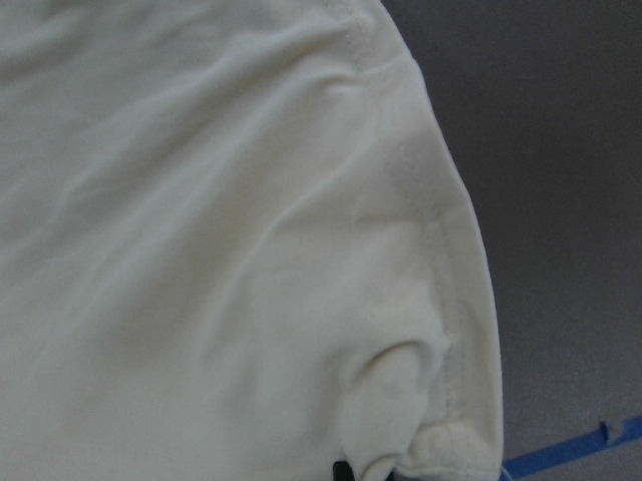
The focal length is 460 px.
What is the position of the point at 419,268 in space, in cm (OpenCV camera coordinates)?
(3.8, 1.1, 18.0)

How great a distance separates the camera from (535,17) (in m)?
0.180

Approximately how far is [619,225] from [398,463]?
0.423 feet

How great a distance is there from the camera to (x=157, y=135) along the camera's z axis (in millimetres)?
190

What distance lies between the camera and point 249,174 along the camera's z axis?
0.185 metres

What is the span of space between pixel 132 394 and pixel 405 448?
0.351ft

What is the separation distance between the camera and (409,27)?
18.2cm

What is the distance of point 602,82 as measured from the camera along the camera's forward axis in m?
0.182

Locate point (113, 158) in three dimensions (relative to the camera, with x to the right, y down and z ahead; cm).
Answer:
(-8.6, -3.3, 19.2)

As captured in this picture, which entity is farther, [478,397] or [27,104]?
[27,104]

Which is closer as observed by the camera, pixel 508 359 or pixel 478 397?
pixel 478 397

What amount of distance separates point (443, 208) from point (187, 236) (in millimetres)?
103

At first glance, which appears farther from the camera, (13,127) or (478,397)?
(13,127)

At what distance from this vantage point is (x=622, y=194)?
18.7cm

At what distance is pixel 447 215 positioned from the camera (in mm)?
185

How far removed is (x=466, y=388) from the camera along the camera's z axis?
17.2cm

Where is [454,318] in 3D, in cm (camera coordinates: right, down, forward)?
(5.0, 3.0, 17.7)

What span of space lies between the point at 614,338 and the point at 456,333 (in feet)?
0.244

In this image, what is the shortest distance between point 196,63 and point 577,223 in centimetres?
16.8

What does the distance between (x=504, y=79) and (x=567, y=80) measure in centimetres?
2.5

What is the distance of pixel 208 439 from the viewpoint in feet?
0.581
